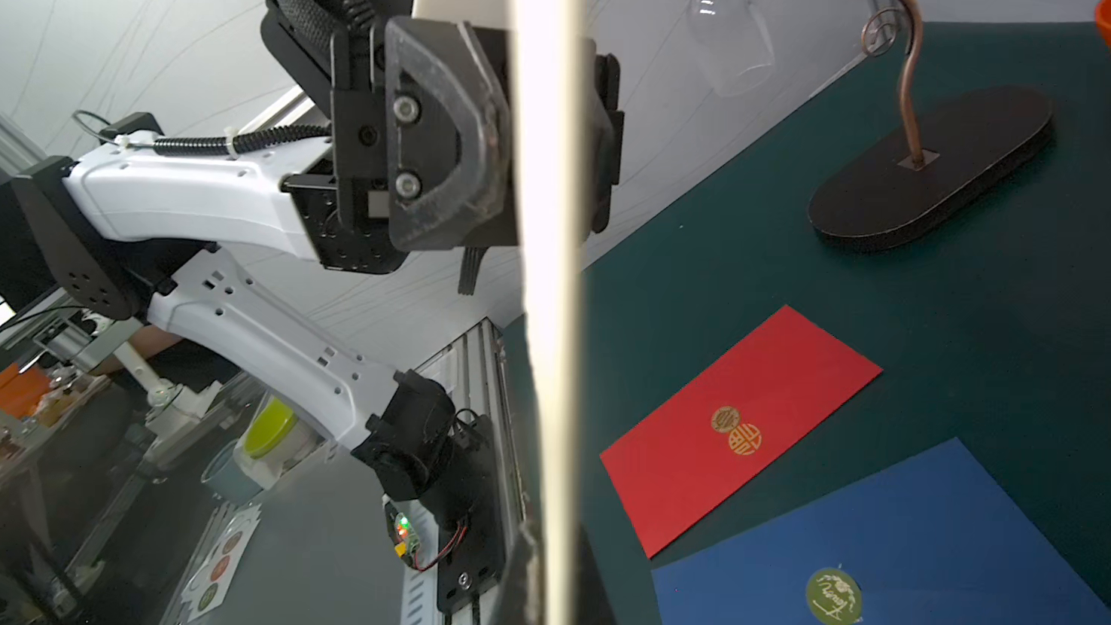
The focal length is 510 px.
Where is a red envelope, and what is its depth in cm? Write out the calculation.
Position in the image: (695, 451)
Edges: (625, 507), (834, 338)
Apparent span = √((834 - 625)² + (507 - 338)²) = 269 px
Physical span ≈ 21.7 cm
Depth = focal length × physical span / apparent span = 510 × 21.7 / 269 = 41.1 cm
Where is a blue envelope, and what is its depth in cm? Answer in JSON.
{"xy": [900, 596], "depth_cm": 28.2}
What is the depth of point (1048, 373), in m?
0.32
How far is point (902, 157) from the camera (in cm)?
50.2
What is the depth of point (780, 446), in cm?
38.2
